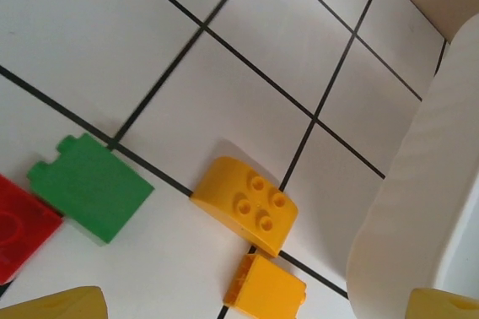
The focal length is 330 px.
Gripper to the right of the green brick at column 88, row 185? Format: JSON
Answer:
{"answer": true}
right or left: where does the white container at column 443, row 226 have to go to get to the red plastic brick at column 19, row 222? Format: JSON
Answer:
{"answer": "left"}
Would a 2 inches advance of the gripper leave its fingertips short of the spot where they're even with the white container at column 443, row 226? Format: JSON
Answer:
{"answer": false}
